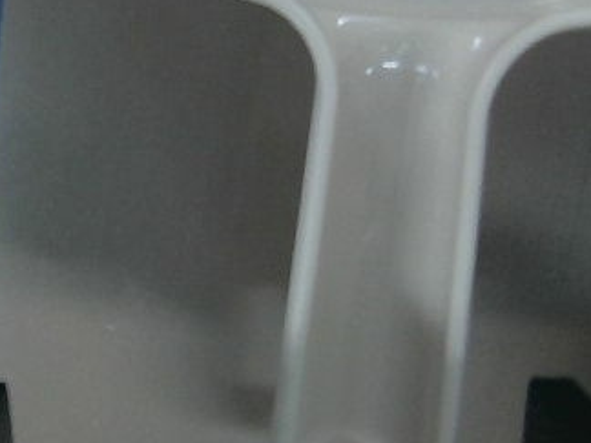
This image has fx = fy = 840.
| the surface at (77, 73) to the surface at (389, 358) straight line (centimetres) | 11.4 |
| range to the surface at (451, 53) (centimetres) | 18.4 |
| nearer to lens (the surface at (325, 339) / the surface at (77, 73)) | surface at (325, 339) |
